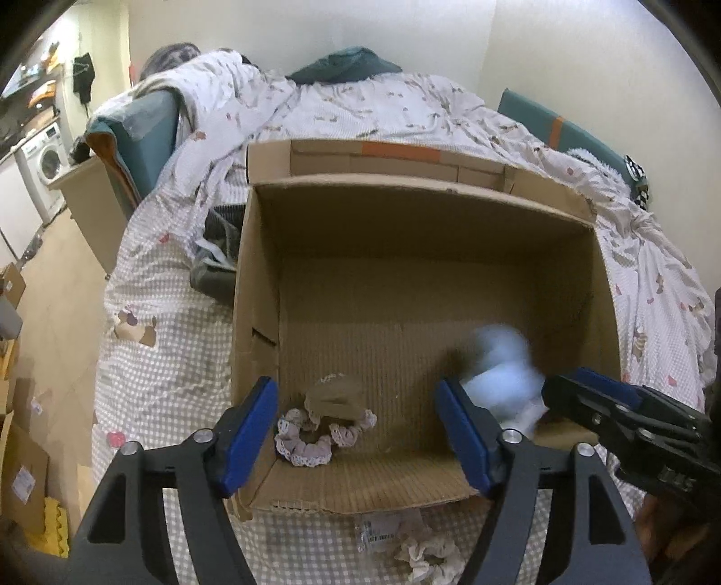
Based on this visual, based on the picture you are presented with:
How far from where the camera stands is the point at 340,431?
19.5 centimetres

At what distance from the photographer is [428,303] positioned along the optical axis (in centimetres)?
24.8

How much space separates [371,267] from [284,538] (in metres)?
0.242

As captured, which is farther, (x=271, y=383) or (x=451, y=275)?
(x=451, y=275)

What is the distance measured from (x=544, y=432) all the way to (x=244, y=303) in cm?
26.1

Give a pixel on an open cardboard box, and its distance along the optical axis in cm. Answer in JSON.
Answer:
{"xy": [252, 279], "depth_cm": 15.1}

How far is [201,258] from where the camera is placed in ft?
0.851

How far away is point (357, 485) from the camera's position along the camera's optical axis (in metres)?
0.144

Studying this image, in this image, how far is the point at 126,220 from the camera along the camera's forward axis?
36.6 cm

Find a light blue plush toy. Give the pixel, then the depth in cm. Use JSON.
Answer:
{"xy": [500, 373], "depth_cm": 17.3}

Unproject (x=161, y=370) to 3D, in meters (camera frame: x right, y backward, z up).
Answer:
(-0.191, -0.217, -0.063)

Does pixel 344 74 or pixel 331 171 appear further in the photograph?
pixel 344 74

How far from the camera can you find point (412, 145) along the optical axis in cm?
29.7

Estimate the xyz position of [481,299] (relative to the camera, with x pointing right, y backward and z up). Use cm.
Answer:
(12.2, -25.5, 0.6)

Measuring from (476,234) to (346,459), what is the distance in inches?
8.29

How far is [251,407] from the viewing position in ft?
0.304

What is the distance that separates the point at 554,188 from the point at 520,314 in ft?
0.480

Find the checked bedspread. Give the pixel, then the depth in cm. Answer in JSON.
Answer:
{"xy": [171, 342], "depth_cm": 23.5}

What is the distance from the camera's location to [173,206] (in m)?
0.337

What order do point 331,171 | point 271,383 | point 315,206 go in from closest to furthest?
point 271,383 → point 315,206 → point 331,171

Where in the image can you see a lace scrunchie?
(322, 432)
